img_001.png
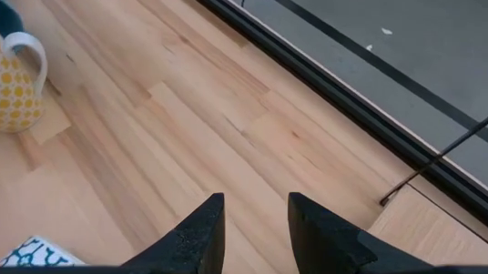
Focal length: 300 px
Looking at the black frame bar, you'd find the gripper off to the left in this shot.
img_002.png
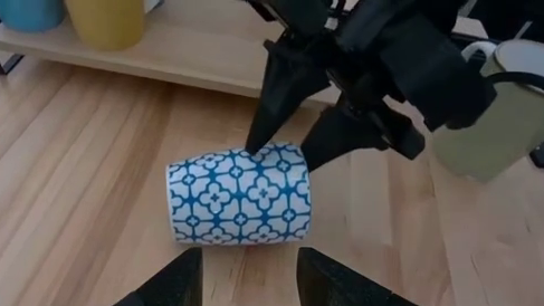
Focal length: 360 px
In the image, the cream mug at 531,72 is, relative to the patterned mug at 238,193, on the right.
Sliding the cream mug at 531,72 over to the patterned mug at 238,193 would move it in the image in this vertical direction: down.
